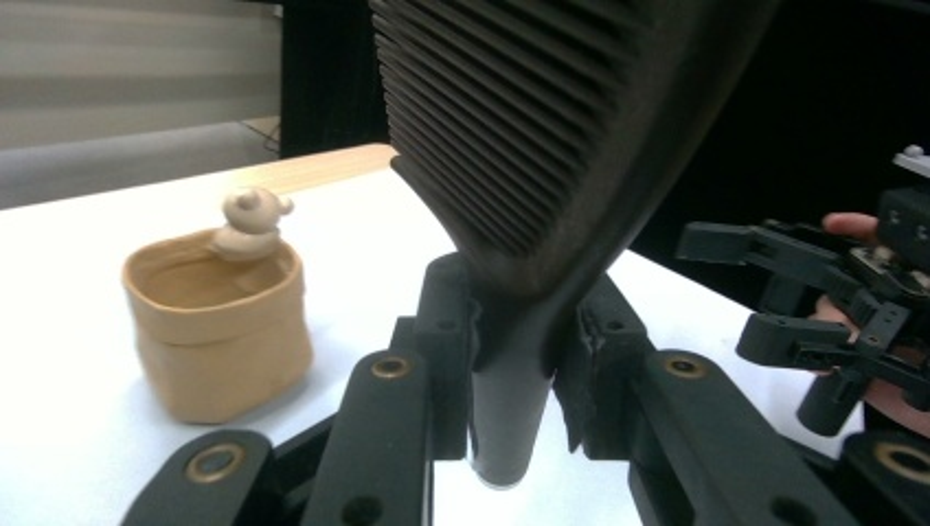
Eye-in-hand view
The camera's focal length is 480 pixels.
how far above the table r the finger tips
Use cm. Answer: 15.9
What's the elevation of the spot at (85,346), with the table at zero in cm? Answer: 0.0
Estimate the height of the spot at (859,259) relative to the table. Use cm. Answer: 14.1
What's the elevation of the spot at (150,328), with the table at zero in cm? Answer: 6.2
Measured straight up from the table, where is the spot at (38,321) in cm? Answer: 0.0
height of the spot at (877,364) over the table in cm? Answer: 12.3
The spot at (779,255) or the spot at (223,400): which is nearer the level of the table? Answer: spot at (223,400)
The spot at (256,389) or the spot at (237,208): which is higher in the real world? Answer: spot at (237,208)
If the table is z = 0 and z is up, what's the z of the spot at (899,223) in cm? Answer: 16.4
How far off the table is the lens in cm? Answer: 22.3
